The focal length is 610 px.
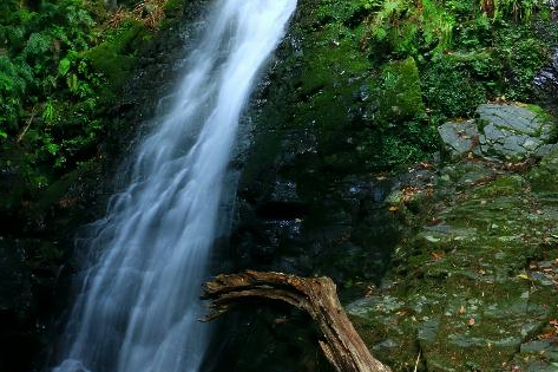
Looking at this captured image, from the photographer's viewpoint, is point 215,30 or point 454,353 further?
point 215,30

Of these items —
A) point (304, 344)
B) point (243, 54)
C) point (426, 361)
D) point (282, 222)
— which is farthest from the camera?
point (243, 54)

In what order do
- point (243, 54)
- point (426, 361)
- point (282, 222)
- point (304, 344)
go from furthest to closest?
1. point (243, 54)
2. point (282, 222)
3. point (304, 344)
4. point (426, 361)

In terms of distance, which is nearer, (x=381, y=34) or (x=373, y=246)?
(x=373, y=246)

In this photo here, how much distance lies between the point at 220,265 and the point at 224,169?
1.63 metres

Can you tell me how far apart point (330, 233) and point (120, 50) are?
21.2 feet

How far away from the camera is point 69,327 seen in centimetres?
852

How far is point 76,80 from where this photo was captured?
10.8 meters

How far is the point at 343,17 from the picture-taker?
31.2 feet

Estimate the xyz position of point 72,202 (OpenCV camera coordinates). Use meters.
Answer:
(-3.35, 0.27, 9.59)

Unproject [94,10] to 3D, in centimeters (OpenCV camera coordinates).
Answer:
(-378, -361, 1188)

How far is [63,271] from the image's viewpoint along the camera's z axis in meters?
8.90

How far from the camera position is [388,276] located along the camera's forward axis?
621 centimetres

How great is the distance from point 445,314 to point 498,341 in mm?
476

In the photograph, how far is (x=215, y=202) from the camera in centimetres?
864

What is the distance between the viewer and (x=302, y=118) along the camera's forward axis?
28.3 feet

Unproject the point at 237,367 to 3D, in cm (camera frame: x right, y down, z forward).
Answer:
(-46, 191, 663)

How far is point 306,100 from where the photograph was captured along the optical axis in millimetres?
8854

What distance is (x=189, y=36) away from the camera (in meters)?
11.7

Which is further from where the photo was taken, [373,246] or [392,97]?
[392,97]

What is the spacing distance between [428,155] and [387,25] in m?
2.31

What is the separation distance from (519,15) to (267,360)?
5706 mm

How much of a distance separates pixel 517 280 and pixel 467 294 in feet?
1.47
